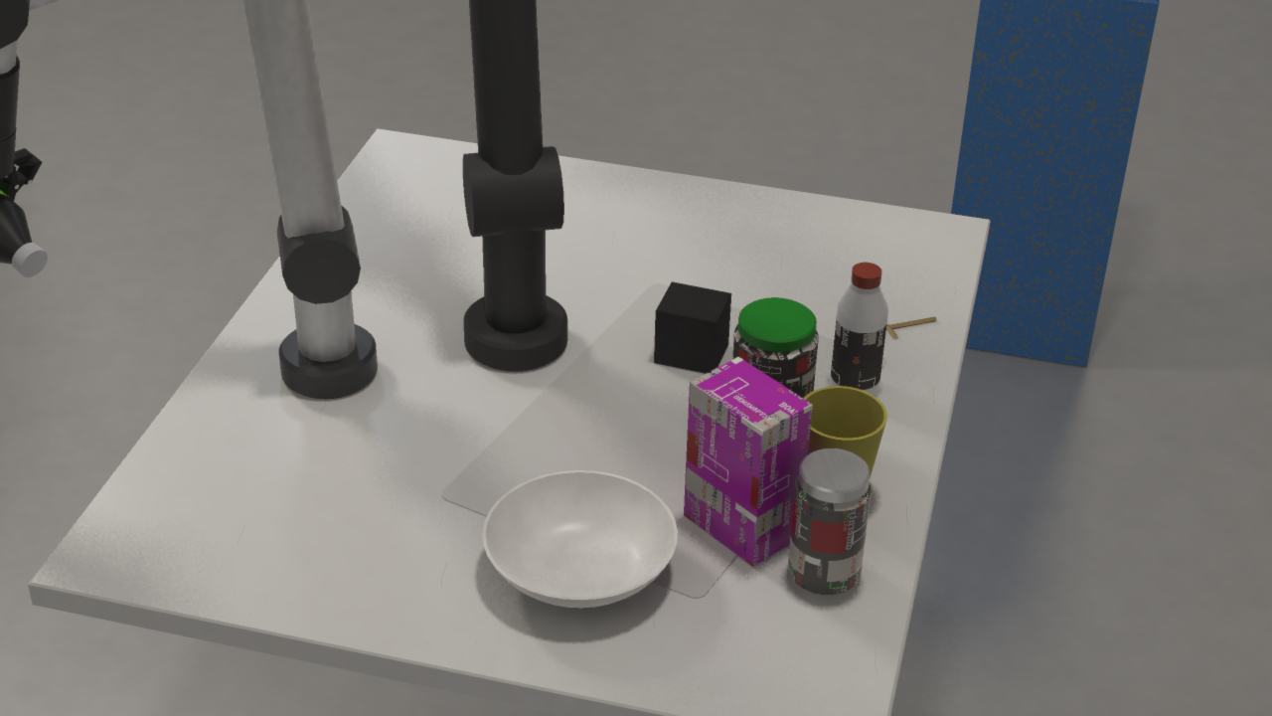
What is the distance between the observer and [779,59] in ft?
13.86

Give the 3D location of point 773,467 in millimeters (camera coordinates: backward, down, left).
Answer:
(-1681, 98, -123)

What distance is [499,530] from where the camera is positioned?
1.73 m

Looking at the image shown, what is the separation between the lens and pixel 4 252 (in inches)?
68.44

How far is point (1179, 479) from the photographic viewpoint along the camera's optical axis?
120.00 inches

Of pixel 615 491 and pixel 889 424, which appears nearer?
pixel 615 491

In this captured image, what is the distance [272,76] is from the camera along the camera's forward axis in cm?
173.2

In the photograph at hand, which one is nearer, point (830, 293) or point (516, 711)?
point (830, 293)

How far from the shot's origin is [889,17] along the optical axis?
440.9 centimetres

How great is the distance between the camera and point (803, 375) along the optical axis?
5.997 feet

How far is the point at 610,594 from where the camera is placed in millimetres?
1638

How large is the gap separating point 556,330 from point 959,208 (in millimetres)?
1370

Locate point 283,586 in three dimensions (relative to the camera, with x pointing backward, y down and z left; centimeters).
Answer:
(-170.5, 20.7, 31.9)

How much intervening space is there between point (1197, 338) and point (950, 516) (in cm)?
71.4

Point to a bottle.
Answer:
(861, 331)

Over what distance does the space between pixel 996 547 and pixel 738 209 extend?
0.92 metres

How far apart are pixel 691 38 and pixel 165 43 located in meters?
1.19

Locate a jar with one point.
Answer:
[829, 521]

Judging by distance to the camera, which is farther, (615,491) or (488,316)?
(488,316)
